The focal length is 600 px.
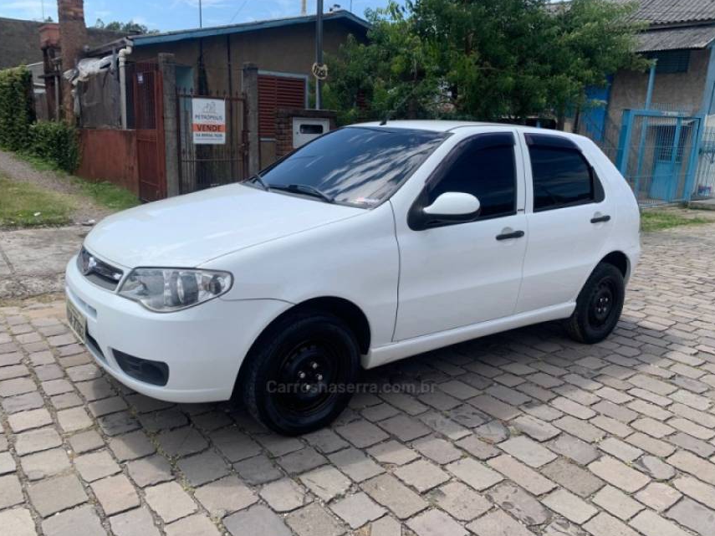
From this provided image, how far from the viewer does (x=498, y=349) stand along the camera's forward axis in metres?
4.82

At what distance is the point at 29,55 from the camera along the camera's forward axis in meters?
28.8

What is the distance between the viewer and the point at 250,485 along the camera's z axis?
2.91 m

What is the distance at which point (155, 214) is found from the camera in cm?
368

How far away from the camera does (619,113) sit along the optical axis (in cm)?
1690

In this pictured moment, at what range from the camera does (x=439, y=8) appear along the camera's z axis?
9.35 m

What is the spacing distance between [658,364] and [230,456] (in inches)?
133

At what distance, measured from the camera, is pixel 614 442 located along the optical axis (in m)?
3.46

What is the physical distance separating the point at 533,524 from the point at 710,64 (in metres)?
17.1

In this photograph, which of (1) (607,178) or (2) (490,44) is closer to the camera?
(1) (607,178)

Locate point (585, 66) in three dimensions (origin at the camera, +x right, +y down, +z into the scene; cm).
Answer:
(400, -353, 1049)

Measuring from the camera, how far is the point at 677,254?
9.26 metres

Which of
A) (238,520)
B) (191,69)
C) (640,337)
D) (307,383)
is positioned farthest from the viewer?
(191,69)

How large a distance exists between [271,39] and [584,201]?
10.5m

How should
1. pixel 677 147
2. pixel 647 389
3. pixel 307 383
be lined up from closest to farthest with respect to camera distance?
pixel 307 383 → pixel 647 389 → pixel 677 147

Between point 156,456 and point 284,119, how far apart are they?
23.2ft

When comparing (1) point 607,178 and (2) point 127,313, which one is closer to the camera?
(2) point 127,313

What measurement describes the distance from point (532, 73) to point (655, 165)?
7.19m

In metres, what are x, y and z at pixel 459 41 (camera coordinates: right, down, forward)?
(1.64, -3.65, 9.63)

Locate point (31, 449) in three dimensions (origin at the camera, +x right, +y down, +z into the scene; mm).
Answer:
(-1699, 945, 3105)

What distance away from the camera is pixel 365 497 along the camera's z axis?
9.40ft

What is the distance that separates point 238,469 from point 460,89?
8.35m
